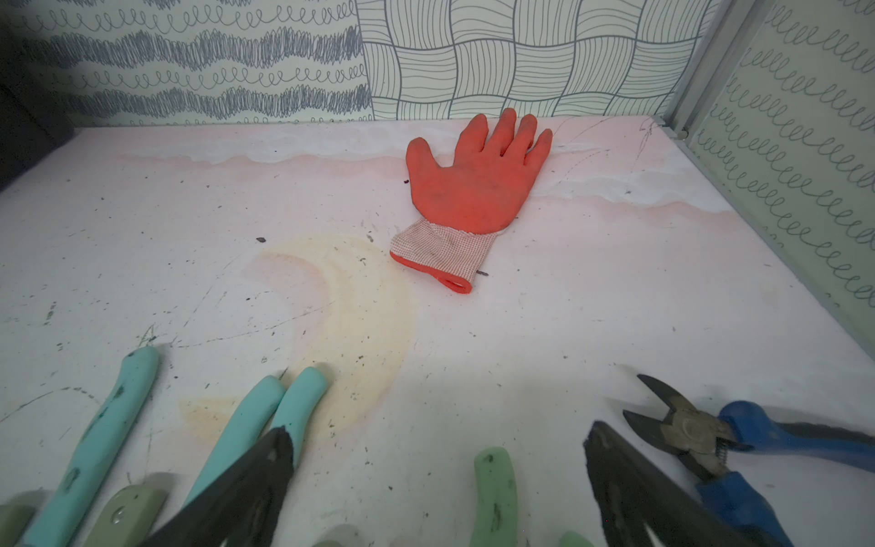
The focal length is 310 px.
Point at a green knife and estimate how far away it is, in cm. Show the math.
Location: (495, 492)
Opposite edges: (476, 496), (517, 497)
Apparent size = √((517 − 476)² + (497 − 496)²) = 41 px
Real size ≈ 1.8 cm
Depth = focal length × real size / apparent size = 310 × 1.8 / 41 = 13.6 cm
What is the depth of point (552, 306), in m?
0.20
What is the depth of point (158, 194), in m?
0.29
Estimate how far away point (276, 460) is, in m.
0.09
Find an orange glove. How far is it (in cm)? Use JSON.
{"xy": [478, 180], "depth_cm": 26.4}
